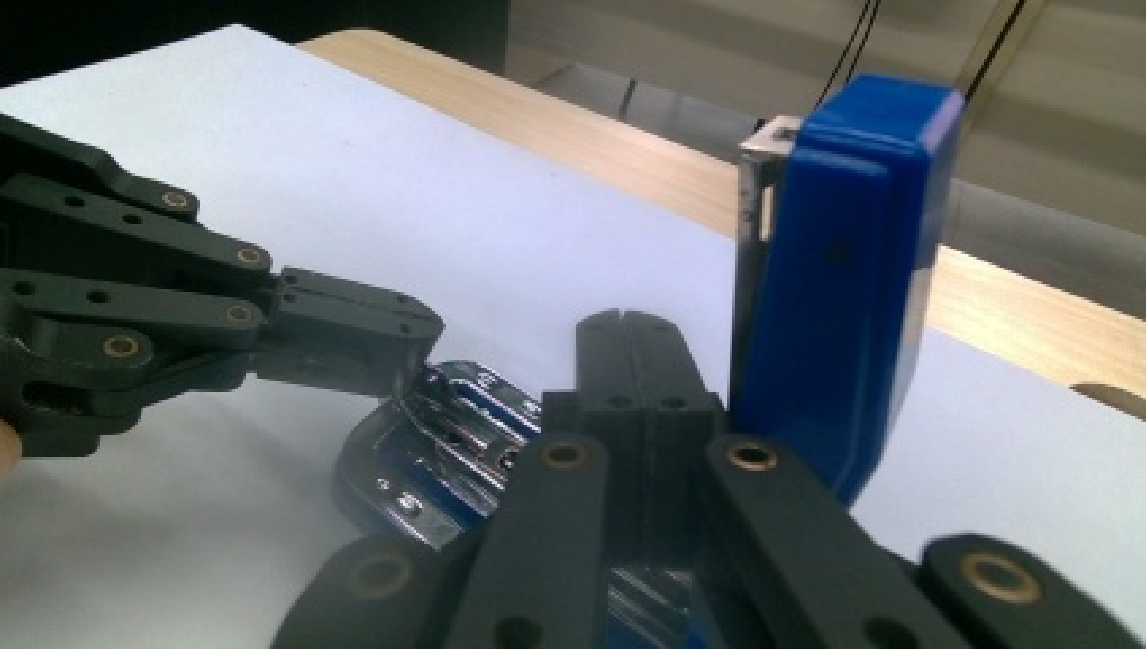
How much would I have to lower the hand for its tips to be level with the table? 74mm
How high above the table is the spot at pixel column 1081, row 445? 0mm
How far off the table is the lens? 157mm
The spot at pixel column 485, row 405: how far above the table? 18mm
